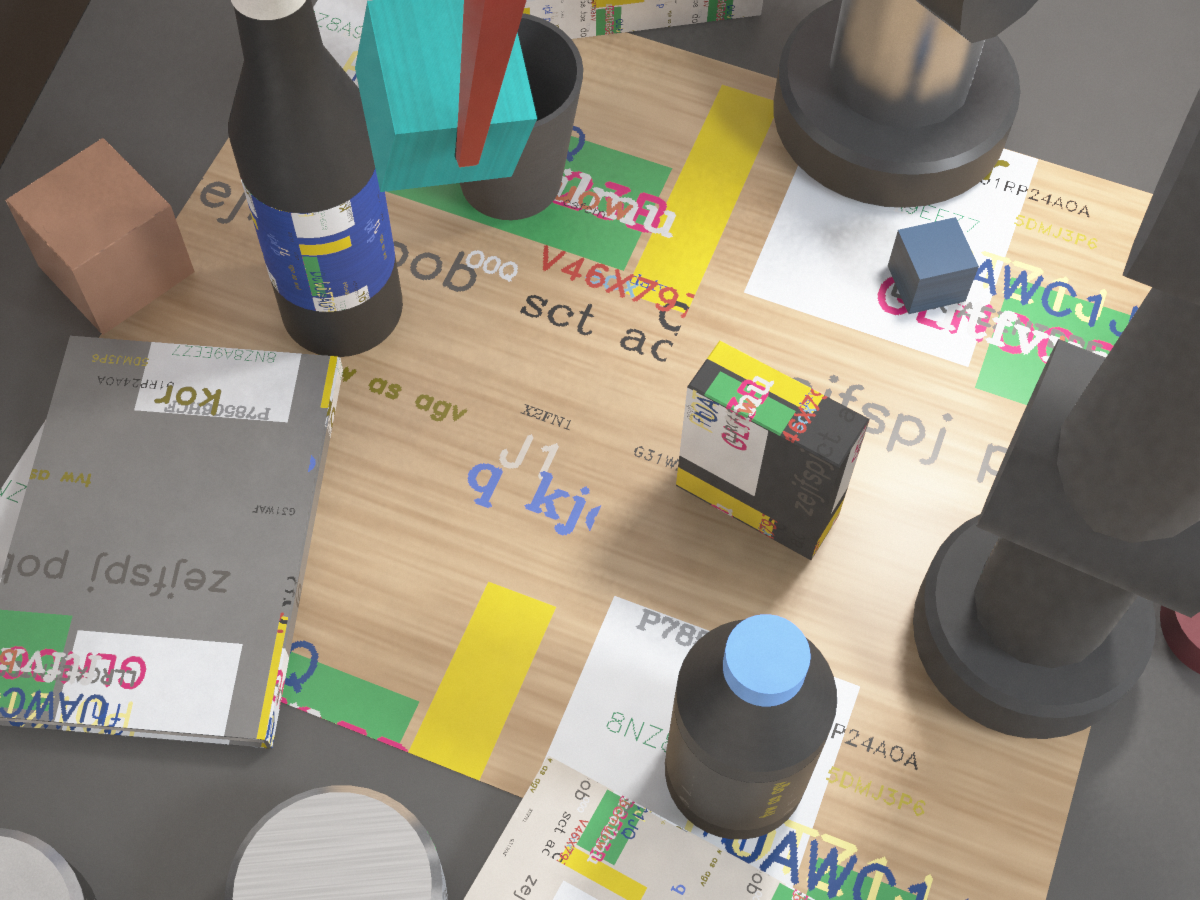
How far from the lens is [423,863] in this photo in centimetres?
63.4

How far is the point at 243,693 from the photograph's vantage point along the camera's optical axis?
0.690 meters

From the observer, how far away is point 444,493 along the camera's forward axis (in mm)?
750

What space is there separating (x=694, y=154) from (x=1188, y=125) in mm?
527

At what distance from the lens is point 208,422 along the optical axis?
2.471 ft

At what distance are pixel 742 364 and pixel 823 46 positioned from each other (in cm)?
24.2

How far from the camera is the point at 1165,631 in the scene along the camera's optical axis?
28.30 inches

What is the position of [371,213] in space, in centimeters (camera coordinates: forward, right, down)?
(70.9, -10.0, -10.4)

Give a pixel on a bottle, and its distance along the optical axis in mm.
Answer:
(748,726), 584 mm

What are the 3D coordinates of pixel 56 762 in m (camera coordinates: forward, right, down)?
(0.688, -0.231, 0.133)

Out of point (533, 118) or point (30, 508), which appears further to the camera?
point (30, 508)

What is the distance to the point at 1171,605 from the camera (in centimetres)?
57.5

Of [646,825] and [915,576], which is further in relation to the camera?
[915,576]

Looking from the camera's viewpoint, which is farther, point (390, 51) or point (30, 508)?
point (30, 508)

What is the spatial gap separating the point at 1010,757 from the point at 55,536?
1.414ft

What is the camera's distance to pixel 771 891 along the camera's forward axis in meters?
0.653

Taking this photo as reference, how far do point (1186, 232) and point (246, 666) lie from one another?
1.615 feet

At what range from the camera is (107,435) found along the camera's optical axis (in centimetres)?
74.9
